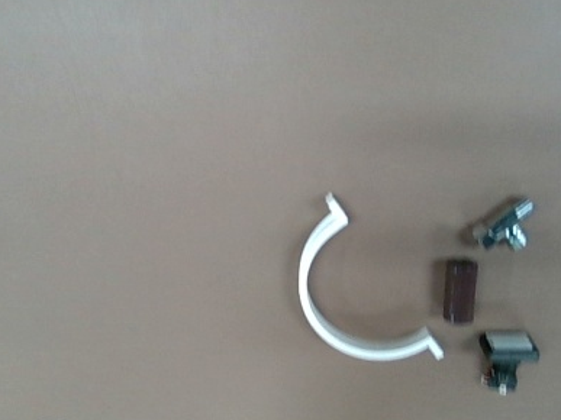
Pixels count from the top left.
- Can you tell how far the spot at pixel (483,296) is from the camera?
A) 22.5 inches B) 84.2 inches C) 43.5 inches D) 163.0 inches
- A
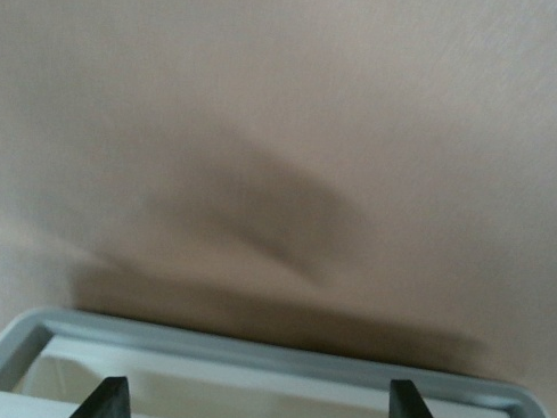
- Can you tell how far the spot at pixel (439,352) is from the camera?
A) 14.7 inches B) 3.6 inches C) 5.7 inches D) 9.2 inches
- D
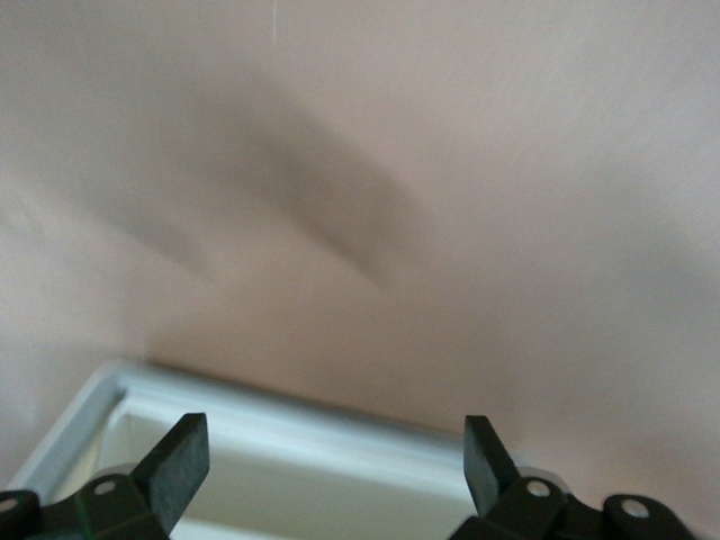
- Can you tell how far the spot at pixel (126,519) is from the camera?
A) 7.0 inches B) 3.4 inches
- B
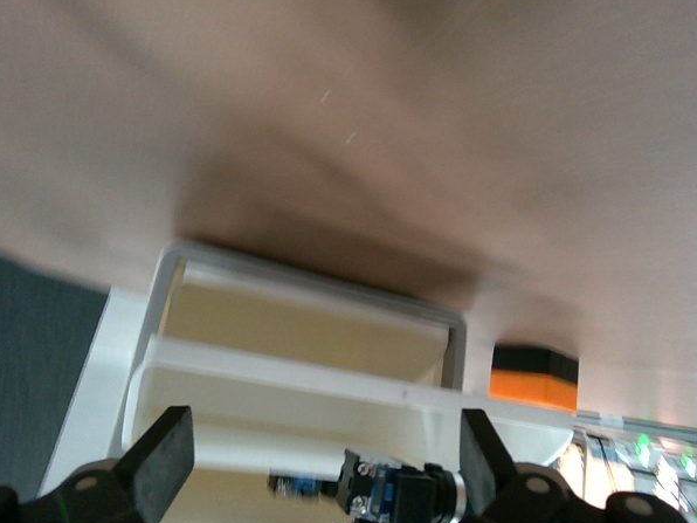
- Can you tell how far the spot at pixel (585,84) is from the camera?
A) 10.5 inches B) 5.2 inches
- B
